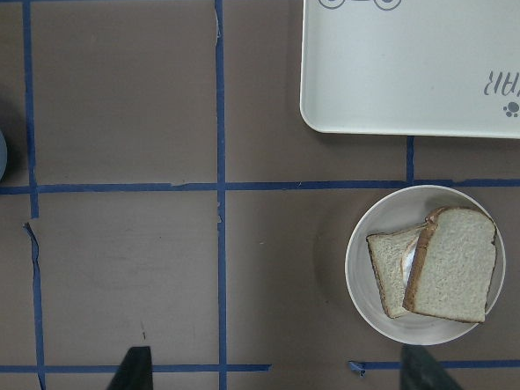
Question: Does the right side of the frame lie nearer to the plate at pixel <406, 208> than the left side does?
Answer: Yes.

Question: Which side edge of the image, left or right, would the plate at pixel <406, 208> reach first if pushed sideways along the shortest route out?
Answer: Right.

